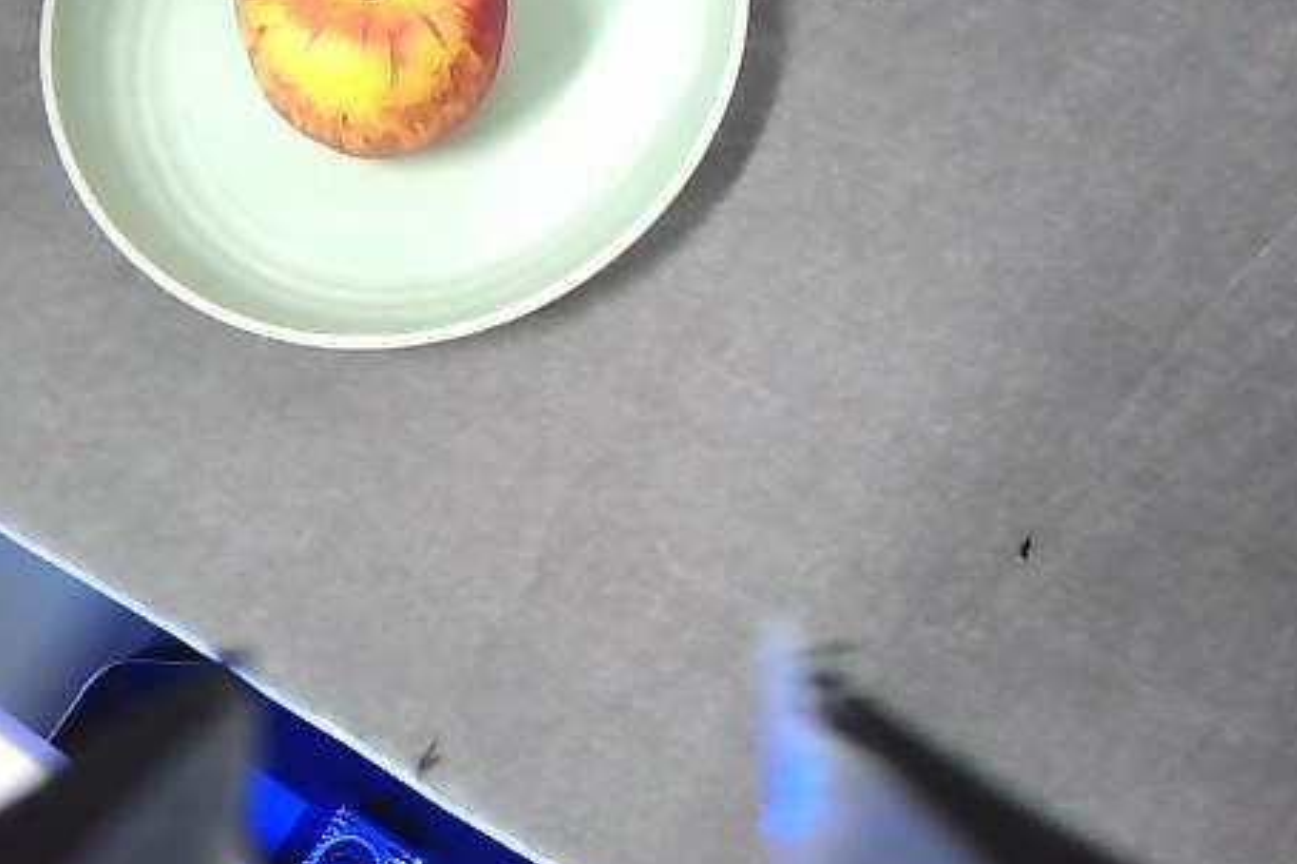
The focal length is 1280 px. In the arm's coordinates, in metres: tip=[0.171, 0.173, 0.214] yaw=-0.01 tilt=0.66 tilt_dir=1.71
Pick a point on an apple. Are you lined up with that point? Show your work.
Apple: pixel (371, 4)
Spot straight below the gripper: (596, 757)
Offset right in the picture ≈ -0.051 m
Offset up in the picture ≈ 0.175 m
Picture right, in the arm's axes = (cos(yaw), sin(yaw)) = (cos(-0.01), sin(-0.01)) = (1.000, -0.010)
Picture up, in the arm's axes = (-sin(yaw), cos(yaw)) = (0.010, 1.000)
Move = offset right × picture right + offset up × picture up = -0.051 × (1.000, -0.010) + 0.175 × (0.010, 1.000) = (-0.049, 0.176) m
New position = tip + move = (0.171, 0.173) + (-0.049, 0.176) = (0.122, 0.349) m
Distance to move = √((-0.049)² + 0.176²) = 0.183 m
Lined up (within 0.02 m)? 0.183 ≥ 0.02, so no
